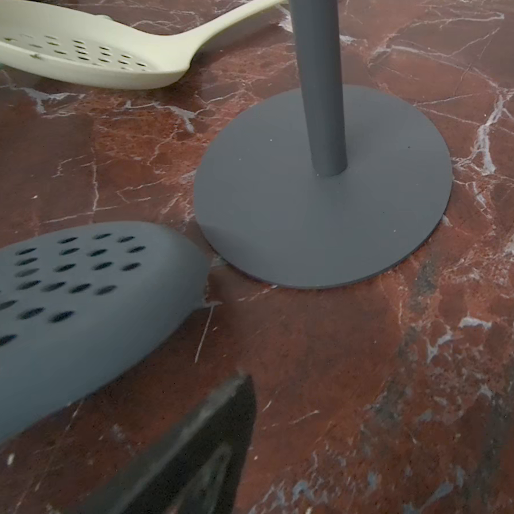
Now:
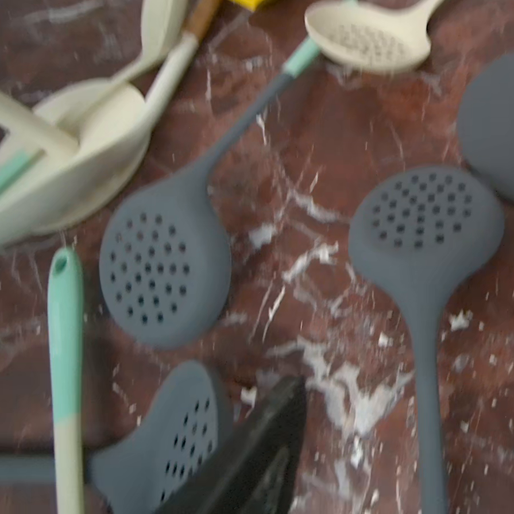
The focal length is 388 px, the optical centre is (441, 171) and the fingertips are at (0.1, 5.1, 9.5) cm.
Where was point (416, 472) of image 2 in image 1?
out of view
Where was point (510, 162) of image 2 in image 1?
[263, 219]
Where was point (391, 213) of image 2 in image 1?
out of view
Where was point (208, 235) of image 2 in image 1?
out of view
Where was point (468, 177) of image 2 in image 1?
[167, 238]
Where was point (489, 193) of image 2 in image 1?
[189, 262]
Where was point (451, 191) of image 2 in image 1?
[111, 258]
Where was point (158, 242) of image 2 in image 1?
out of view
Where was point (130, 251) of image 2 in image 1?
out of view
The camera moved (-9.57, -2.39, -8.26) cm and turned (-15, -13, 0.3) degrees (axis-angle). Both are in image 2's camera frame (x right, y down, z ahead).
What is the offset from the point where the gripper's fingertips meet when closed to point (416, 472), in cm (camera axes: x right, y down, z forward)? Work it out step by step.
In image 1: out of view, so can't triangulate
Depth ≈ 22.0 cm
Right of the camera ≈ -1.4 cm
Down from the camera ≈ 15.9 cm
Offset = (right, down, depth) - fingertips = (-1.4, 15.9, 22.0) - (0.1, 5.1, 9.5) = (-1.5, 10.8, 12.5) cm
Is that point where the fingertips would close? no
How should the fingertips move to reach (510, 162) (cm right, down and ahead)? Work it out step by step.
In image 1: (263, 219)
Lens distortion: small
Corrected for the turn = (263, 219) rotated by (15, 13, -0.3) degrees = (361, 117)
Shift in x = 361 - 510 = -149 px
Pixels from centre = 361 - 441 = -80 px
Depth = (focal length × move right - pixels from centre × move ahead) / shift = (388 × (-9.57) - (-80) × (-8.26)) / (-149) = (-3713.16 - 660.8) / (-149) = -4373.96 / (-149) = 29.4 cm
Right of the camera = (x - centre x) × depth / focal length = (510 - 441) × 29.4 / 388 = 5.2 cm
Down from the camera = (y - centre y) × depth / focal length = (162 - 171) × 29.4 / 388 = -0.7 cm
Offset = (right, down, depth) - fingertips = (5.2, -0.7, 29.4) - (0.1, 5.1, 9.5) = (5.1, -5.8, 19.9) cm
Is that point where the fingertips would close? no
